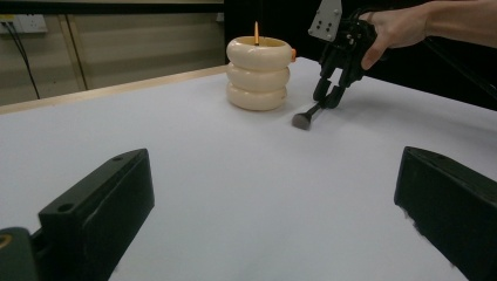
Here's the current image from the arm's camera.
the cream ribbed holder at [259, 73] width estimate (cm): 9.6
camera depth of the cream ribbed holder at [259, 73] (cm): 37.1
